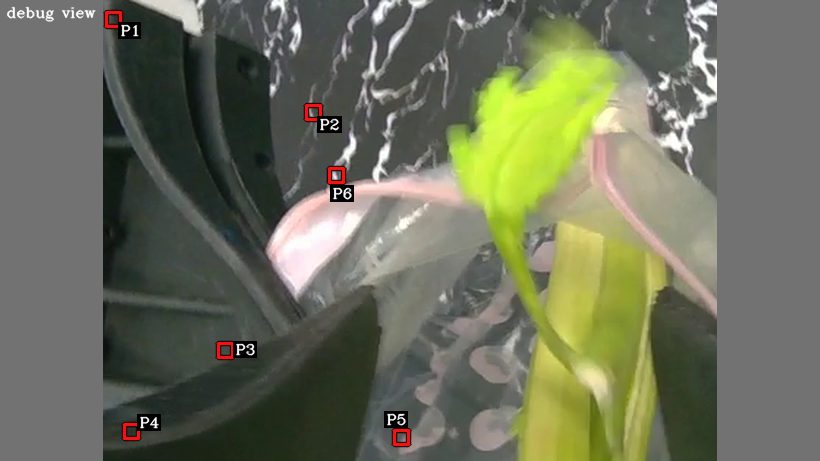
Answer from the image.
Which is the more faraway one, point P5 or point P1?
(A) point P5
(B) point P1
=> A
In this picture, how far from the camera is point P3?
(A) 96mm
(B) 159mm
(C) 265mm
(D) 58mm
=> B
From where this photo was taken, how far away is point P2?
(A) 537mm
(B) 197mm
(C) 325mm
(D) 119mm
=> A
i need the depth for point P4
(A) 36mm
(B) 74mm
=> B
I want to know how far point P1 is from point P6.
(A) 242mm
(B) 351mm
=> B
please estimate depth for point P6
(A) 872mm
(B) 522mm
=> B
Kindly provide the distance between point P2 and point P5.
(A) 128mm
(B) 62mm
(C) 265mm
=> C
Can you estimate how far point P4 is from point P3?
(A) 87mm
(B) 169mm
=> A
